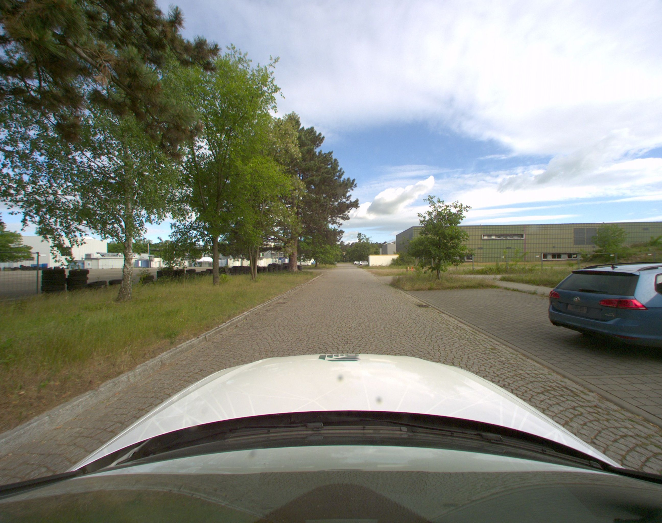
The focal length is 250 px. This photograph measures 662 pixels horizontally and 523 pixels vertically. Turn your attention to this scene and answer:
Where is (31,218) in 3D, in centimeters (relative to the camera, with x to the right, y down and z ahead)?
(-905, -122, 736)

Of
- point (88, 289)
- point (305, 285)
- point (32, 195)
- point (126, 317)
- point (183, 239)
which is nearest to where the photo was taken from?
point (126, 317)

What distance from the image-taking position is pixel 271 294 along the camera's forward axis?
35.9 ft

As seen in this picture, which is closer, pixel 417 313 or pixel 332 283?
pixel 417 313

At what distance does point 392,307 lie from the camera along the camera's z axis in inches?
341

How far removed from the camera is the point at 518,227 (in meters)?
64.6

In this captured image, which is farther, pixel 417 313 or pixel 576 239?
pixel 576 239

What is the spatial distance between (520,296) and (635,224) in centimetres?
8757

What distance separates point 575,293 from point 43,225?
13.8 metres

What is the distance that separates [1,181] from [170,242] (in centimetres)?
818

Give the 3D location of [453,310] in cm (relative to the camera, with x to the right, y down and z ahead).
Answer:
(384, 164, 807)

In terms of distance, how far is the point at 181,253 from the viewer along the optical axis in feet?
49.2

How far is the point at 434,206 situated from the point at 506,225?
63.1 m

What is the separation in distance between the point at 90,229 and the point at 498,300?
14728 mm

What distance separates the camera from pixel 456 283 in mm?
13862

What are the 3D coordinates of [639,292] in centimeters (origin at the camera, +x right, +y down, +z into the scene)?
(474, 50, 386)

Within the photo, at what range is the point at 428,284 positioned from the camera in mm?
13776

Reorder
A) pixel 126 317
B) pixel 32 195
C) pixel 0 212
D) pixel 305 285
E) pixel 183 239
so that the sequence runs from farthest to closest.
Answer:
pixel 305 285 → pixel 183 239 → pixel 32 195 → pixel 0 212 → pixel 126 317

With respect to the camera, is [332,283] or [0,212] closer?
[0,212]

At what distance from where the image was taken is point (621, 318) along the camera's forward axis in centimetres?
384

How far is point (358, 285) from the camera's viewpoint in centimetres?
1624

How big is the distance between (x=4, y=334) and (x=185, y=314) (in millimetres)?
2615

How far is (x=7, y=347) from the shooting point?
135 inches
